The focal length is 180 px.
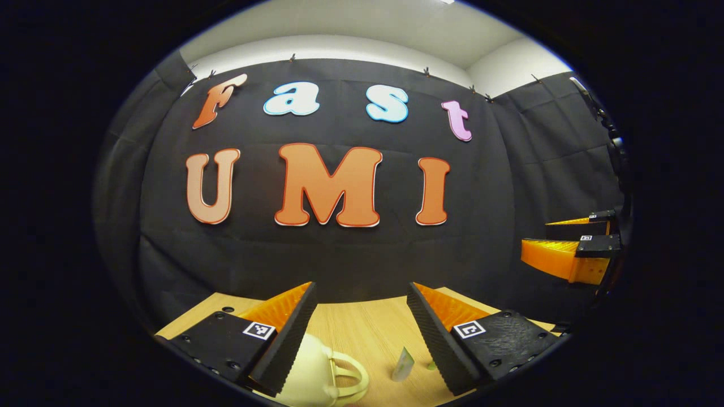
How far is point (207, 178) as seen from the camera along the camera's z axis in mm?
501

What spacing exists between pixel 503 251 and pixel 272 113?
4.446 ft

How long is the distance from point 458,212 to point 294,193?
66.1cm

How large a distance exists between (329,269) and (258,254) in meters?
0.263

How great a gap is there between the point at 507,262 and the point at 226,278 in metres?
1.445

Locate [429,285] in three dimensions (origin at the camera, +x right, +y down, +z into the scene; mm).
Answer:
(298, 390, 685)

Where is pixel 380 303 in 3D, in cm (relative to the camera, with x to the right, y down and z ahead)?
(8.4, 46.1, 66.0)

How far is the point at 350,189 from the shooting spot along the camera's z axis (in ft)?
1.961

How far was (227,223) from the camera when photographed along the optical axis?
52.3 centimetres

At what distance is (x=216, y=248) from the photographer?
51.1cm

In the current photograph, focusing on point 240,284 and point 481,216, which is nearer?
point 240,284

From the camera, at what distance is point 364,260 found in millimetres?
621

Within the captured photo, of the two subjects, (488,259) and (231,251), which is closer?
(231,251)

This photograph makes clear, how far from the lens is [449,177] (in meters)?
0.693

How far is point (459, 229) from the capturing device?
707 mm

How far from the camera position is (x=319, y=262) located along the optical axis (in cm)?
58.8

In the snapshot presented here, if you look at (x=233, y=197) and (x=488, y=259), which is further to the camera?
(x=488, y=259)

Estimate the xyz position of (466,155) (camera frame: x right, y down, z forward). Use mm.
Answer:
(490, -270, 710)

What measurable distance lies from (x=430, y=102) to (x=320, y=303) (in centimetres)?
109.8

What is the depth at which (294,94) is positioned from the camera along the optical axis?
54.9 cm

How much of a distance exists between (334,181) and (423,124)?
47.7 cm
